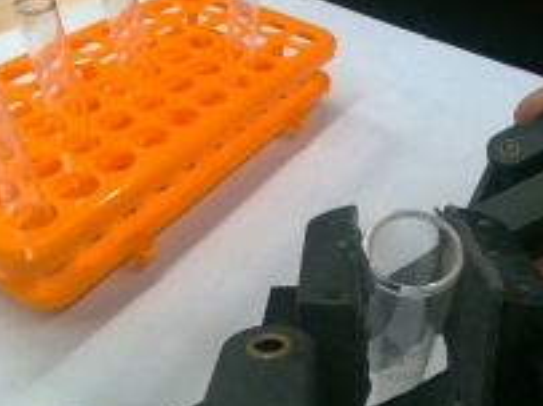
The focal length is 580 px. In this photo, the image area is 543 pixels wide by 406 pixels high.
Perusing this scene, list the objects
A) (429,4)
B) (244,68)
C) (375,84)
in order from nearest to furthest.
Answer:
(244,68)
(375,84)
(429,4)

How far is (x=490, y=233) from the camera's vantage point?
0.301ft

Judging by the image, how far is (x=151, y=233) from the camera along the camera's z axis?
0.28 meters

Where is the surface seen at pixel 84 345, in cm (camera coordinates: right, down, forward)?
(-7.9, 6.2, 25.5)

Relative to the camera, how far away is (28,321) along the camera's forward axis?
0.27 m

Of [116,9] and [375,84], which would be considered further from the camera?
[375,84]

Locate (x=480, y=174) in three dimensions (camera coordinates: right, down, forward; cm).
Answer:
(13.0, -1.8, 35.0)

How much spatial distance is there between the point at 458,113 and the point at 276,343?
361 mm

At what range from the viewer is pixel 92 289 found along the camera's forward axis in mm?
279

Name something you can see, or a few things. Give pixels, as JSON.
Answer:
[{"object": "clear glass test tube", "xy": [413, 268]}]

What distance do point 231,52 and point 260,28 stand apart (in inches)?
1.45

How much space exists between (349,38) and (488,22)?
0.65 m

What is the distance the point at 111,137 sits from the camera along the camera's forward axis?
28.4cm

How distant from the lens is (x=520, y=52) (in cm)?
99.3

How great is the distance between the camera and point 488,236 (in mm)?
90

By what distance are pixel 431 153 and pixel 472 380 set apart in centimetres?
29.9

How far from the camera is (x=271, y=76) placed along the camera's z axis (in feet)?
1.09

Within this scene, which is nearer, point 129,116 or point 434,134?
point 129,116
